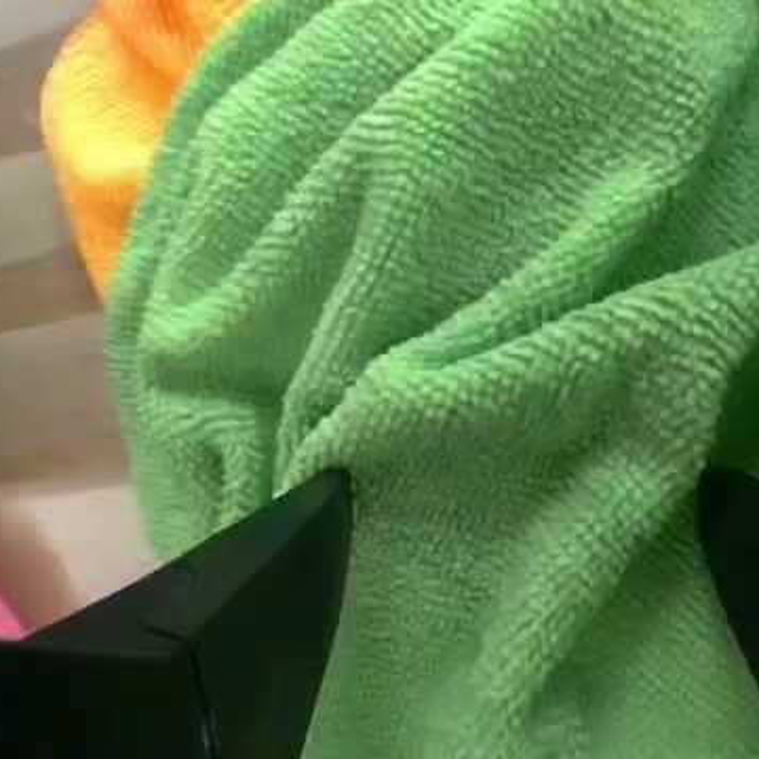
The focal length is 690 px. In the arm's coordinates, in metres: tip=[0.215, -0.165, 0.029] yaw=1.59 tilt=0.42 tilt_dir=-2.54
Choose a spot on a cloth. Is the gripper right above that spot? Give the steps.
Cloth: at (519, 422)
Going straight down, the gripper lands at: (537, 498)
Offset right in the image ≈ -0.001 m
Offset up in the image ≈ 0.013 m
Image right, in the arm's axes = (cos(yaw), sin(yaw)) = (cos(1.59), sin(1.59)) = (-0.019, 1.000)
Image up, in the arm's axes = (-sin(yaw), cos(yaw)) = (-1.000, -0.019)
Move = offset right * image right + offset up * image up = -0.001 * (-0.019, 1.000) + 0.013 * (-1.000, -0.019) = (-0.013, -0.001) m
Target = tip + move = (0.215, -0.165) + (-0.013, -0.001) = (0.202, -0.166) m
Length of the move = sqrt((-0.013)^2 + (-0.001)^2) = 0.013 m
Lined up (within 0.02 m)? 0.013 < 0.02, so yes
